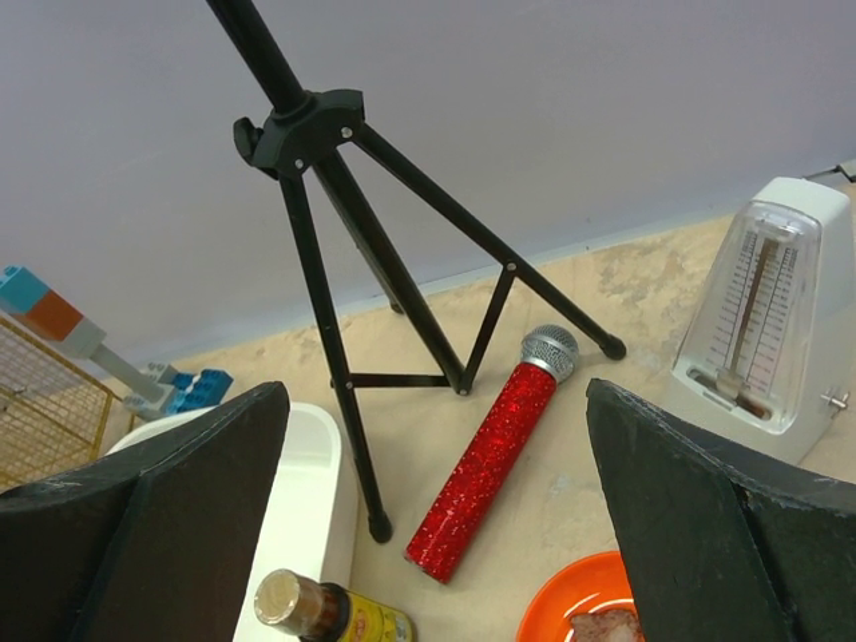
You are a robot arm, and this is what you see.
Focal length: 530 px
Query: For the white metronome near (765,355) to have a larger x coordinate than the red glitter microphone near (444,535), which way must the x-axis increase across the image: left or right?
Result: right
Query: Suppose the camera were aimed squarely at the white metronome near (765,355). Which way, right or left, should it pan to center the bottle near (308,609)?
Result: left
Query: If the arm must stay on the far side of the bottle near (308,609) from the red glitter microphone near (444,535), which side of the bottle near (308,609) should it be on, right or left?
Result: left
